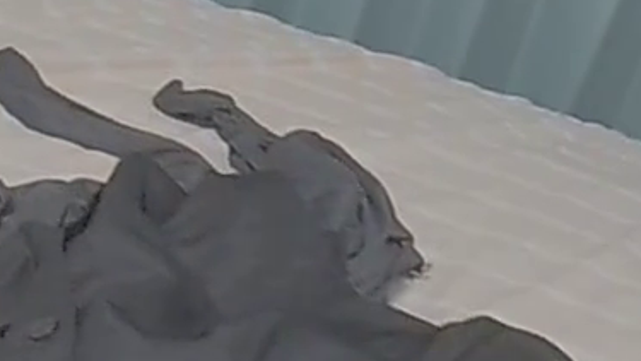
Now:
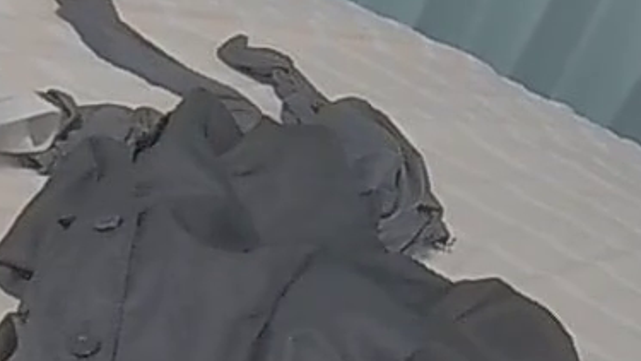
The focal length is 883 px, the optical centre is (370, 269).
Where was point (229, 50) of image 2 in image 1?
[165, 98]
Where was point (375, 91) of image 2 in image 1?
[323, 117]
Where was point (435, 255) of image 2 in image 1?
[410, 290]
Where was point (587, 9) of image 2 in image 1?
out of view
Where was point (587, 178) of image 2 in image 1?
[556, 171]
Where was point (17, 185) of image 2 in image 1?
out of view
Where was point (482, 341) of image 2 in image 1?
out of view
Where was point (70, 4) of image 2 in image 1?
out of view
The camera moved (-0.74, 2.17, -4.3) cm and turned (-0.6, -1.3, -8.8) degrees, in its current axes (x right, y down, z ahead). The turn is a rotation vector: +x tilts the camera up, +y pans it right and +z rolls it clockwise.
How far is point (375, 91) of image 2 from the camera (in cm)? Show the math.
Match in image 1: (323, 117)
Lens distortion: small
With the camera's turn undone = (323, 117) rotated by (0.6, 1.3, 8.8) degrees = (367, 104)
Disparity in y = 104 - 91 = 13 px
Pixels from centre = 104 - 269 = -165 px
Depth = (focal length · move down - pixels from centre · move ahead) / disparity = (883 · 2.17 - (-165) · (-4.3)) / 13 = (1916.11 - 709.5) / 13 = 1206.61 / 13 = 92.8 cm
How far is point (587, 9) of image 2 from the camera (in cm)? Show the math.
Match in image 1: out of view, so can't triangulate
Depth by eye ≈ 146.0 cm
